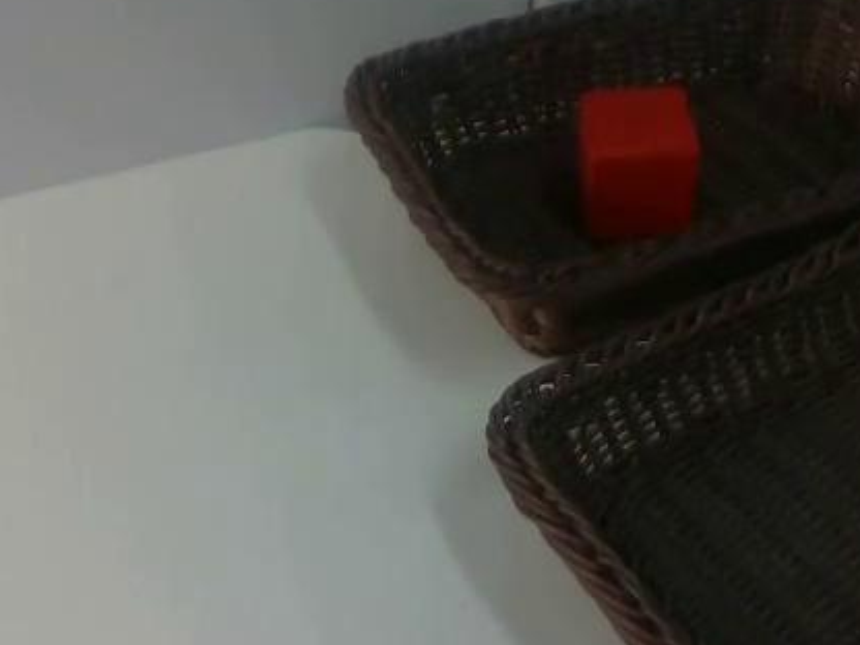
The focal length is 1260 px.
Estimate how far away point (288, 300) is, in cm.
60.9
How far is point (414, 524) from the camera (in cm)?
52.0
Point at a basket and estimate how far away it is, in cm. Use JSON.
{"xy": [848, 493], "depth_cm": 50.9}
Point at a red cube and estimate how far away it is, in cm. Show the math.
Pixel: (637, 131)
Edge pixels: (581, 165), (698, 161)
Size in pixels = sqrt((698 - 581)**2 + (165 - 161)**2) = 117 px
True size ~ 5.3 cm
Distance = focal length * true size / size in pixels = 1260 * 5.3 / 117 = 57.1 cm
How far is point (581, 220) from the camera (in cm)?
62.0
